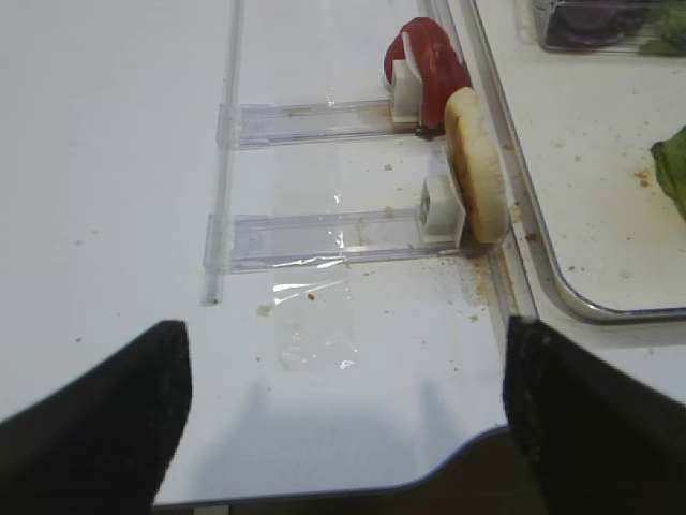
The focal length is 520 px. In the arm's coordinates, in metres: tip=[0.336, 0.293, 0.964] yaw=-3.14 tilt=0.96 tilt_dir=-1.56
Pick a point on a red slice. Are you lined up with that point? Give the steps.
Red slice: pixel (444, 74)
Where the gripper would land if it went straight down: (346, 472)
Offset right in the picture ≈ 0.063 m
Offset up in the picture ≈ 0.222 m
Picture right, in the arm's axes = (cos(yaw), sin(yaw)) = (cos(-3.14), sin(-3.14)) = (-1.000, -0.002)
Picture up, in the arm's axes = (-sin(yaw), cos(yaw)) = (0.002, -1.000)
Move = offset right × picture right + offset up × picture up = 0.063 × (-1.000, -0.002) + 0.222 × (0.002, -1.000) = (-0.063, -0.222) m
Target = tip + move = (0.336, 0.293) + (-0.063, -0.222) = (0.273, 0.071) m
Distance to move = √((-0.063)² + (-0.222)²) = 0.231 m
Lined up (within 0.02 m)? 0.231 ≥ 0.02, so no
